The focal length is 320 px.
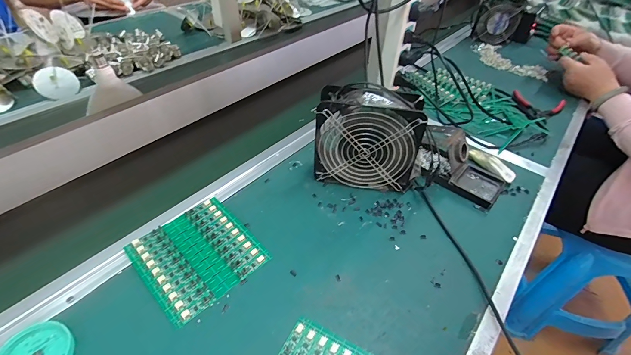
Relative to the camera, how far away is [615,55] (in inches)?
34.14

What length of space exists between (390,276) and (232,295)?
0.647ft

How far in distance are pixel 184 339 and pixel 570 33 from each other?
3.403ft

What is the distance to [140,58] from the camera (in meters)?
0.754

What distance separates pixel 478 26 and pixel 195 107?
88.1 cm

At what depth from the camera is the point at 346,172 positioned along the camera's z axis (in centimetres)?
50.3

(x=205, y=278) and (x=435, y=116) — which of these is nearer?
(x=205, y=278)

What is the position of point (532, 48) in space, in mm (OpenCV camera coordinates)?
(667, -396, 976)

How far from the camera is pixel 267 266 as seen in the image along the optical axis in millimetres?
410

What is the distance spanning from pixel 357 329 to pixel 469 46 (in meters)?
0.934

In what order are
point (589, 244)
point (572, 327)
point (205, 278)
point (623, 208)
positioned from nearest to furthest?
point (205, 278) → point (623, 208) → point (589, 244) → point (572, 327)

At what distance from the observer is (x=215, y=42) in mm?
911

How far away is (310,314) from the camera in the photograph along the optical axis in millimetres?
370

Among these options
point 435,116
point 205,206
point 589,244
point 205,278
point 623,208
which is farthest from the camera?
point 589,244

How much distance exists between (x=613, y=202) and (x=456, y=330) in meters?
0.726

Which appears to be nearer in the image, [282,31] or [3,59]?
[3,59]

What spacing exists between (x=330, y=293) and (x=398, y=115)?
245mm

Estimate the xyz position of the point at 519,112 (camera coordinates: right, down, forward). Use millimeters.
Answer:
(447, -143, 697)

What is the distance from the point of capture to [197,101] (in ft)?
2.035

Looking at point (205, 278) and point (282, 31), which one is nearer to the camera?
point (205, 278)

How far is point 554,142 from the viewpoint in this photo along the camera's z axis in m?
0.619

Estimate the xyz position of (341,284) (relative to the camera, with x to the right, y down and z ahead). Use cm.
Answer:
(3.3, 13.4, 39.7)

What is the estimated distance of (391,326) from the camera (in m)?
0.362
